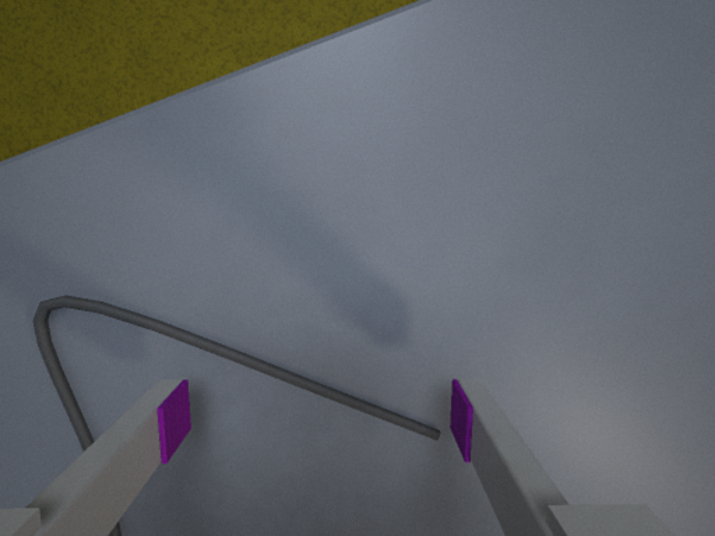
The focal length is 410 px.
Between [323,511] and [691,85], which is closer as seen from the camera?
[691,85]

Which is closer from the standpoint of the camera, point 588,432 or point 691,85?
point 691,85

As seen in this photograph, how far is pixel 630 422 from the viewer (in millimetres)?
171

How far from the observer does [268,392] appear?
16.0cm

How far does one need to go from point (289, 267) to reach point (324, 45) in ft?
0.24

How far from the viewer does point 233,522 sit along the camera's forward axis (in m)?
0.17

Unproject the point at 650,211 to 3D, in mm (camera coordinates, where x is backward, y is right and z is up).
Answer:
(-152, 107, 21)

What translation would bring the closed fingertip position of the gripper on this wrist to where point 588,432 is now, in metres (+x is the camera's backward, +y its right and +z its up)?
(-0.032, 0.108, -0.022)

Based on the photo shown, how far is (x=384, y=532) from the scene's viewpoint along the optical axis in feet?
0.58

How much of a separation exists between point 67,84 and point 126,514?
1.02m

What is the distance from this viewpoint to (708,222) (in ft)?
0.50

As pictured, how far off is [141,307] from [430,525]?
0.15 m

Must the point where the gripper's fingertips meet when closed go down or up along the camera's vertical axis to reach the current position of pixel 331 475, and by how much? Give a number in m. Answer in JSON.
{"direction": "down", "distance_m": 0.039}

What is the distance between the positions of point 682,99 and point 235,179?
157 mm

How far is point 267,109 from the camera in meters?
0.14

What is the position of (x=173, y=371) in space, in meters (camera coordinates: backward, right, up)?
(-0.156, -0.069, -0.039)

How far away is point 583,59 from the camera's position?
138 mm

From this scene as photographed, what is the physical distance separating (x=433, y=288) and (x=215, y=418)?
9.8 cm

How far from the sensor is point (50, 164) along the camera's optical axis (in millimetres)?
137

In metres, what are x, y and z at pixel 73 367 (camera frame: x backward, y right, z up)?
(-0.153, -0.105, -0.037)

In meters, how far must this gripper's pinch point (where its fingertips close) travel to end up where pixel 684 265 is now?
0.15

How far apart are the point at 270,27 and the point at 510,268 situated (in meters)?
0.93

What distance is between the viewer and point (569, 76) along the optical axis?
13.9cm
